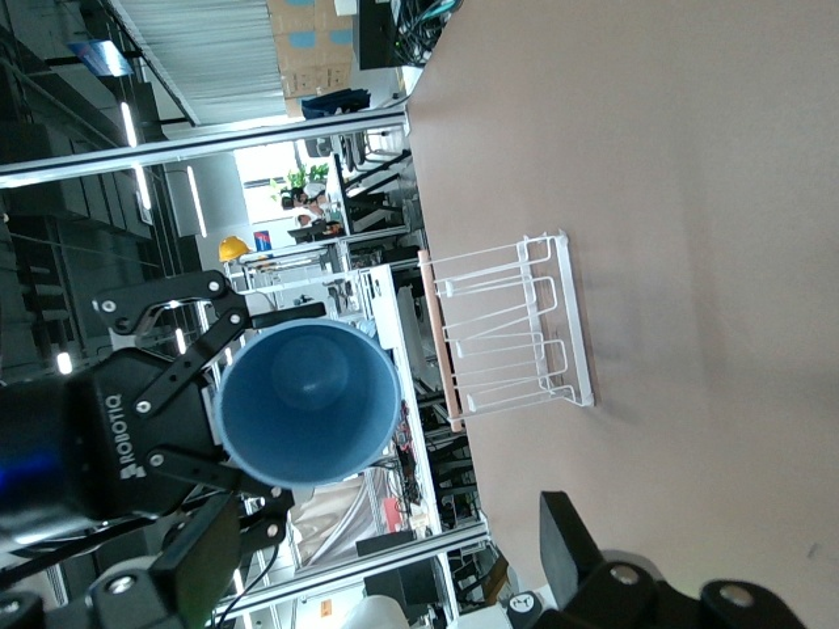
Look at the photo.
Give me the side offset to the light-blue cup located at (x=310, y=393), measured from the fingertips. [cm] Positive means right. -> -4.4
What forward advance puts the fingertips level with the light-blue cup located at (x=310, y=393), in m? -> 0.089
